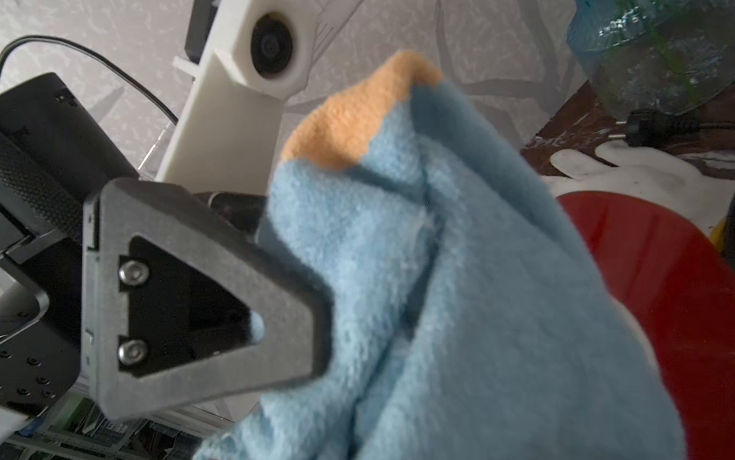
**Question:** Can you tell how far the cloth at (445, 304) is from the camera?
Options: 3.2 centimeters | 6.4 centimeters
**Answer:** 6.4 centimeters

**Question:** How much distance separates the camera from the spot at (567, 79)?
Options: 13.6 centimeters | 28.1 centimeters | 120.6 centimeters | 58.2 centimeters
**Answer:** 58.2 centimeters

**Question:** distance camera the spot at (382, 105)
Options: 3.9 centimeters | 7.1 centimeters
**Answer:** 7.1 centimeters

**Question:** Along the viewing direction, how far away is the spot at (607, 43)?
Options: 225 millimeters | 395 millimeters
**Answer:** 395 millimeters

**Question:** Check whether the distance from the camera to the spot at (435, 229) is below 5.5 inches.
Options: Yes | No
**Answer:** Yes

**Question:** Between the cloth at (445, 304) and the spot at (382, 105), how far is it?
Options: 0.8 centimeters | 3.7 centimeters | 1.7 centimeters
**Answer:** 3.7 centimeters

